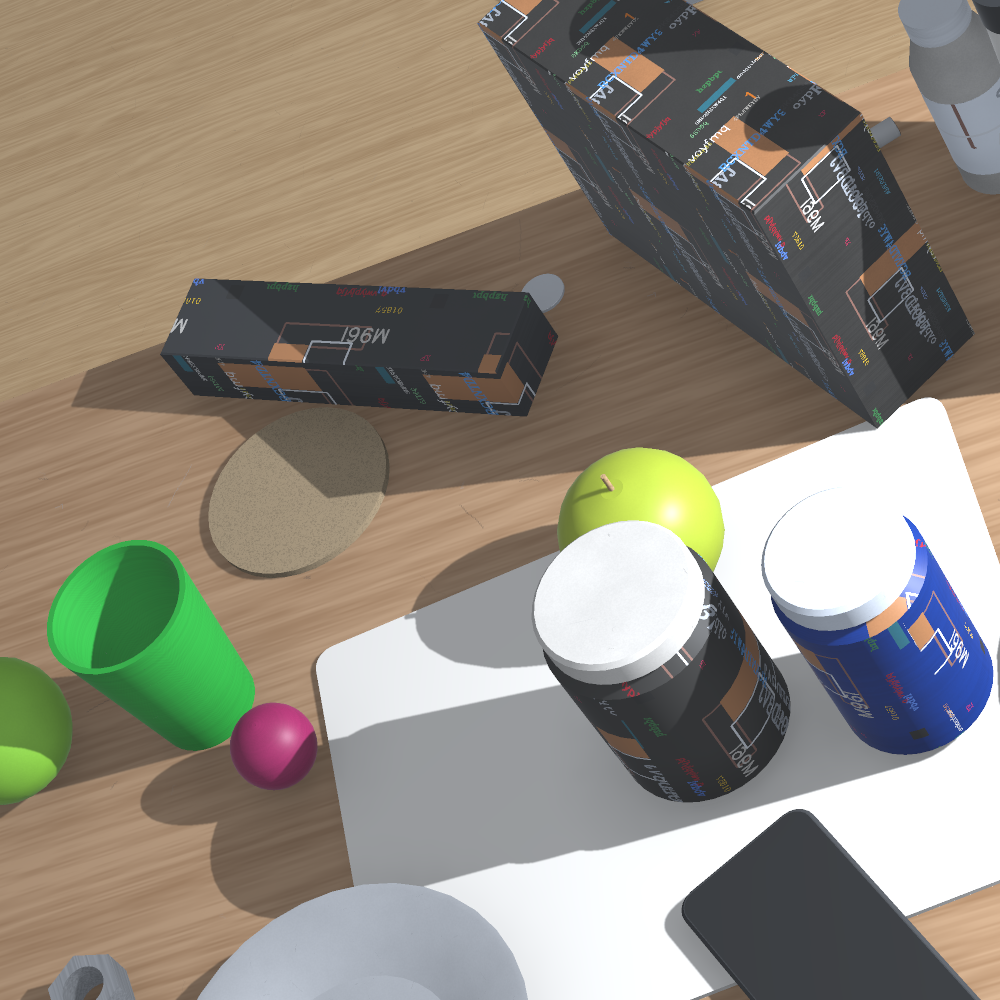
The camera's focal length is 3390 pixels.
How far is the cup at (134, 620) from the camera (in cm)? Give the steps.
True size ≈ 10.6 cm
Opposite edges: (71, 573), (251, 708)
Apparent size = √((251 - 71)² + (708 - 573)²) = 225 px
Distance from the camera = focal length × true size / apparent size = 3390 × 10.6 / 225 = 159.7 cm
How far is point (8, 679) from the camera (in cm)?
157.7
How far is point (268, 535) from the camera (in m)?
1.637
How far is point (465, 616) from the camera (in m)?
1.560
